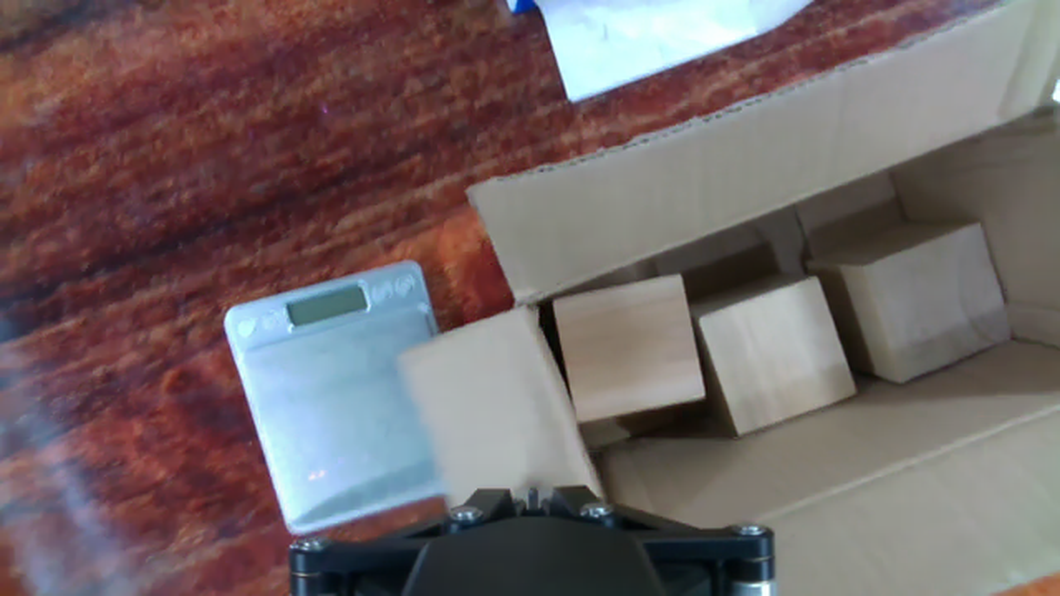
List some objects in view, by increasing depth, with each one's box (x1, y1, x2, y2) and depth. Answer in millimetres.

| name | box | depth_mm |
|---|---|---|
| cardboard box | [470, 0, 1060, 596] | 268 |
| wooden cube | [553, 275, 704, 422] | 344 |
| wooden cube | [808, 223, 1010, 382] | 346 |
| wooden cube | [692, 278, 856, 435] | 351 |
| silver digital scale | [224, 262, 442, 535] | 397 |

